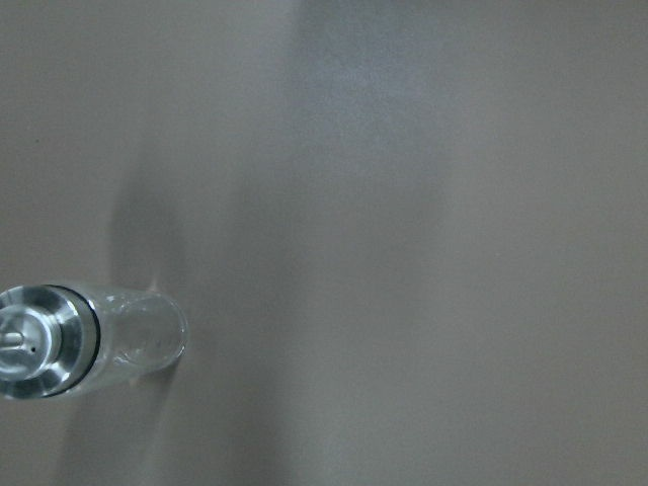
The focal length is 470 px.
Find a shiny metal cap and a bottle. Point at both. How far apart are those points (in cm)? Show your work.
Shiny metal cap: at (48, 323), depth ~ 20.7 cm
Bottle: at (75, 338), depth ~ 21.3 cm
Gap in the image plane ~ 1.2 cm
Depth gap = 21.3 - 20.7 = 0.6 cm
Straight-line distance = sqrt(gap in the image plane**2 + depth gap**2) = sqrt(1.2**2 + 0.6**2) = 1.3 cm
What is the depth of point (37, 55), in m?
0.396
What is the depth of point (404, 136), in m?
0.400
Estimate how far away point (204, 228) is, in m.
0.384
